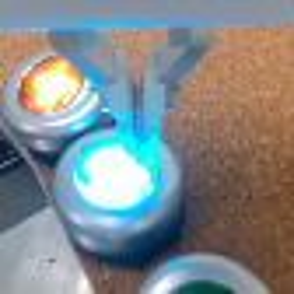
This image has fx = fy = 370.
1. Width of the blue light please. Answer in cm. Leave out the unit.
3.6
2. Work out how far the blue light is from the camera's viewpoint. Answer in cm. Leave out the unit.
16.7
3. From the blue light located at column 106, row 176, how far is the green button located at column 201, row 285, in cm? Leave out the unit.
6.1
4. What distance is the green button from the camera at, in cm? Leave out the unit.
15.0
